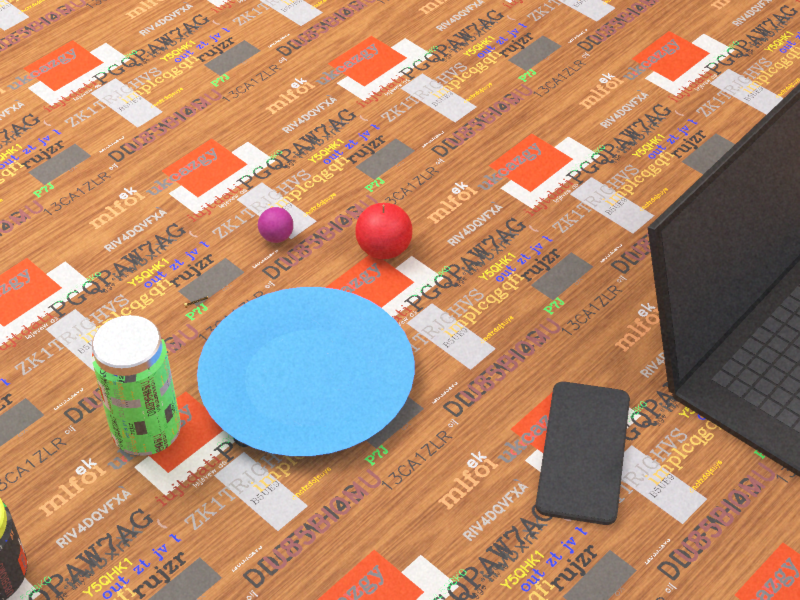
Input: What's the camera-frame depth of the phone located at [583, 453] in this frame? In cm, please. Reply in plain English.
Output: Relative to the camera, the phone located at [583, 453] sits at a depth of 142 cm.
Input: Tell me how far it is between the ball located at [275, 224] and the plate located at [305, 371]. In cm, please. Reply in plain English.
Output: The ball located at [275, 224] and the plate located at [305, 371] sit about 19 cm from each other.
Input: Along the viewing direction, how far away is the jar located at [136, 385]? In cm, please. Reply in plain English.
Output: By my estimate, the jar located at [136, 385] is 135 cm from the camera.
